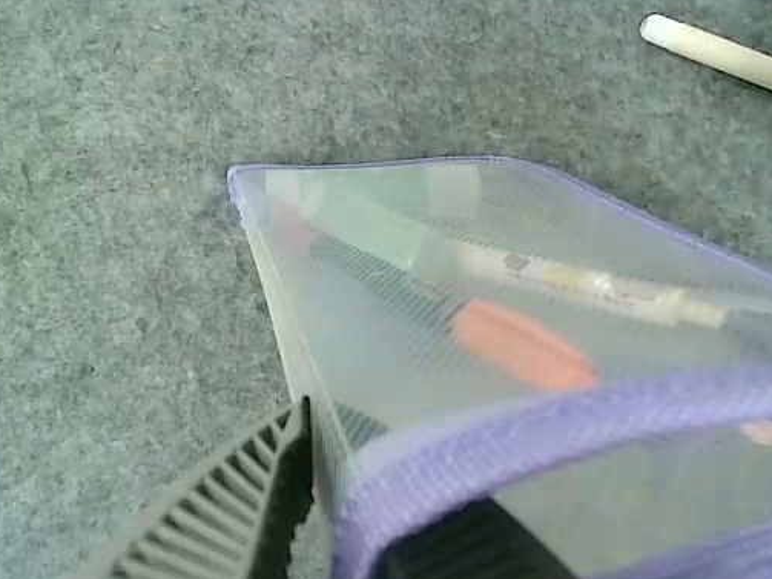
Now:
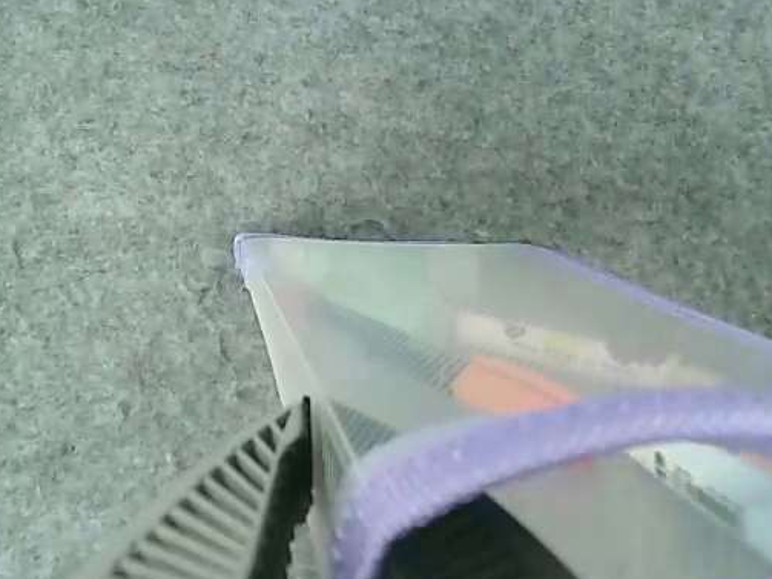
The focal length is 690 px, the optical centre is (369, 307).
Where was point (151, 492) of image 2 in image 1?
[174, 412]
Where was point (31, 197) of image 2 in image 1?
[38, 119]
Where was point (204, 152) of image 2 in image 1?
[209, 67]
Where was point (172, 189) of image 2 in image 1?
[179, 106]
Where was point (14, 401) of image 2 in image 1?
[30, 324]
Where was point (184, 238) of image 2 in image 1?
[194, 154]
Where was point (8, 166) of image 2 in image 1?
[13, 90]
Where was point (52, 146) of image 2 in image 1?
[57, 68]
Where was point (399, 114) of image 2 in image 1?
[404, 20]
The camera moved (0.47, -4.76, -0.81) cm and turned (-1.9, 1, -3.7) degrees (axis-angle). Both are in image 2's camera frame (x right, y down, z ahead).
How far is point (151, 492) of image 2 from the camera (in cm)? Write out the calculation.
In image 1: (174, 412)
Lens distortion: small
Corrected for the turn = (174, 412) rotated by (1.9, -1, 3.7) degrees = (156, 376)
Disparity in y = 376 − 492 = -116 px
Pixels from centre = 376 − 307 = 69 px
Depth = (focal length × move down − pixels from centre × move ahead) ÷ disparity = (690 × (-4.76) − 69 × (-0.81)) ÷ (-116) = (-3284.4 − (-55.89)) ÷ (-116) = -3228.51 ÷ (-116) = 27.8 cm
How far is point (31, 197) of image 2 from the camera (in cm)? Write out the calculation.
In image 1: (38, 119)
Lens distortion: small
Corrected for the turn = (38, 119) rotated by (1.9, -1, 3.7) degrees = (33, 71)
Disparity in y = 71 − 197 = -126 px
Pixels from centre = 71 − 307 = -236 px
Depth = (focal length × move down − pixels from centre × move ahead) ÷ disparity = (690 × (-4.76) − (-236) × (-0.81)) ÷ (-126) = (-3284.4 − 191.16) ÷ (-126) = -3475.56 ÷ (-126) = 27.6 cm
